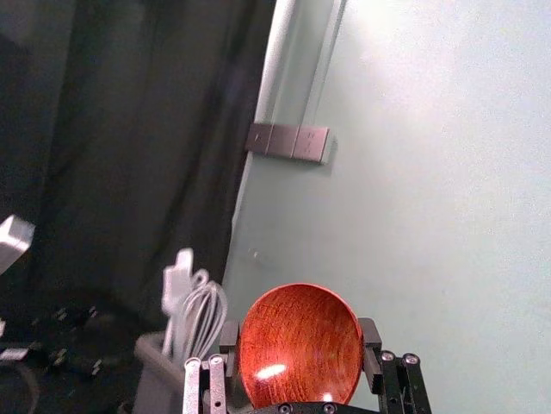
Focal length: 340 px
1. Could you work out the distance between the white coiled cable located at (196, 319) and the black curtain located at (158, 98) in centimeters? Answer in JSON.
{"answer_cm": 68.0}
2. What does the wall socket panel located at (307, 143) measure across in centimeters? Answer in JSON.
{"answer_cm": 8.9}
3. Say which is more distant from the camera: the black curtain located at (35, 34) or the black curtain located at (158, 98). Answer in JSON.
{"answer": "black curtain located at (158, 98)"}
